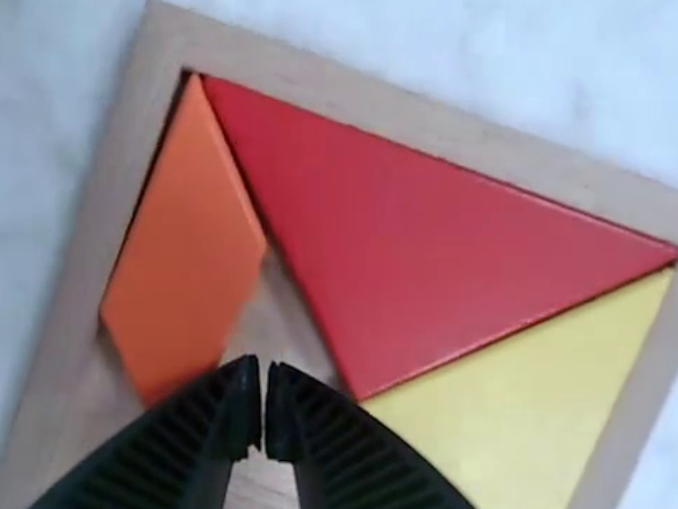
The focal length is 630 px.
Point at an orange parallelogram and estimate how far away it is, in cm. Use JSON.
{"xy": [187, 243], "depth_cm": 11.9}
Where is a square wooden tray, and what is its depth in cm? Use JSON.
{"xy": [90, 300], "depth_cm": 12.3}
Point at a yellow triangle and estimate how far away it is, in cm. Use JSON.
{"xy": [518, 421], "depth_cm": 12.4}
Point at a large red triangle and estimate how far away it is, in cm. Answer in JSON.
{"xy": [407, 253], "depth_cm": 11.9}
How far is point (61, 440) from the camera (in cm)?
13.1
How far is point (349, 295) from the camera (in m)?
0.120
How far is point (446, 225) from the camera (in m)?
0.118
